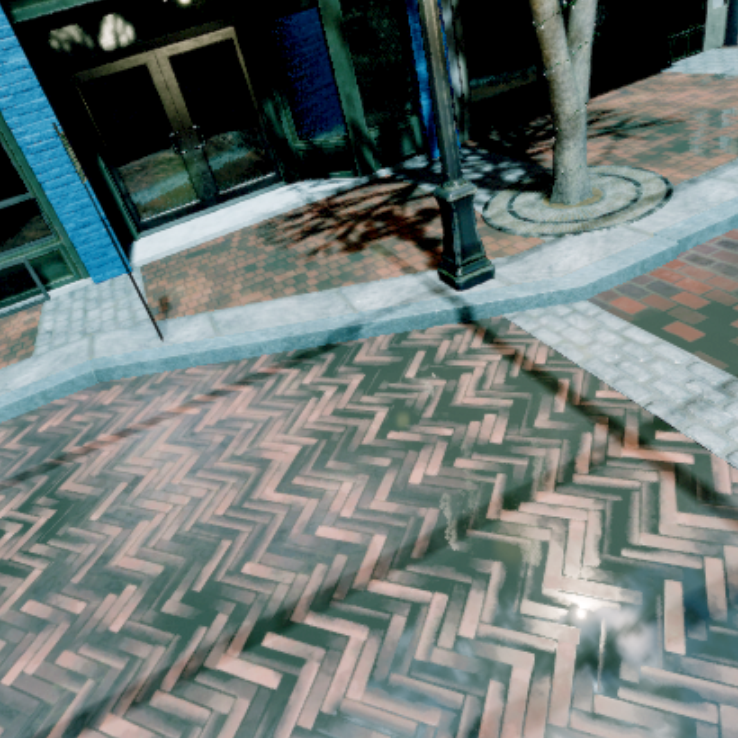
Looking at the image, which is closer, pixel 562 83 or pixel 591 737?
pixel 591 737

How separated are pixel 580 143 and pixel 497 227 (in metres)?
1.11

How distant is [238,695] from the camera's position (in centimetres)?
270

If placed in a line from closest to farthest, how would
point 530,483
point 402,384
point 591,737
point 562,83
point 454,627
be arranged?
point 591,737 < point 454,627 < point 530,483 < point 402,384 < point 562,83

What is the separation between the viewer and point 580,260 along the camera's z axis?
505cm

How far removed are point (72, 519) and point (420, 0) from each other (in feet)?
14.3

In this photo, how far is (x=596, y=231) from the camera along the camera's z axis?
5.41m

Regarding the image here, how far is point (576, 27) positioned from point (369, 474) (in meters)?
4.52

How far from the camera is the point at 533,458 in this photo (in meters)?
3.51

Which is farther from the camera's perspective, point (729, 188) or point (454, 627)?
point (729, 188)

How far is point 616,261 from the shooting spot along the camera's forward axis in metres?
4.87

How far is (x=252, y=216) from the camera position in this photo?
799 centimetres

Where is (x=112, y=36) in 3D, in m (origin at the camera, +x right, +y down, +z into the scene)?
(-3.29, -4.24, 7.28)

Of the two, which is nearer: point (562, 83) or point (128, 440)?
point (128, 440)

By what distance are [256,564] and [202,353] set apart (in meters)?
2.49

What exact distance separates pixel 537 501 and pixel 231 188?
7.14m

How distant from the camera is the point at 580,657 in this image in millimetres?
2519

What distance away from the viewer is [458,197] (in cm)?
468

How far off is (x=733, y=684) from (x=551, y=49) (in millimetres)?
5004

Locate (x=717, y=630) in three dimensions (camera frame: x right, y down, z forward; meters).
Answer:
(1.48, 1.11, 2.49)

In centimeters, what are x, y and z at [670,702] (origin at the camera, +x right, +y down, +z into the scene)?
(119, 132, 231)

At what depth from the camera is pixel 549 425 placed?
3.70 meters

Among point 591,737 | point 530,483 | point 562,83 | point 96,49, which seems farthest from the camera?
point 96,49
